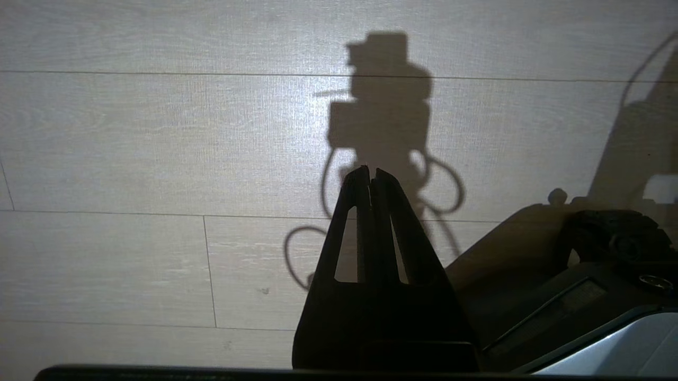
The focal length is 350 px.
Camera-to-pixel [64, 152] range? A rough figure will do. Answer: I'd estimate 481 mm.
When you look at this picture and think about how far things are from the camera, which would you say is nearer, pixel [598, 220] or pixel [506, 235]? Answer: Pixel [598, 220] sits closer.
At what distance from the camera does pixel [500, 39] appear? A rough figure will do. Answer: Roughly 426 mm.
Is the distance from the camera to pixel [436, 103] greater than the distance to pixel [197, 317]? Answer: no
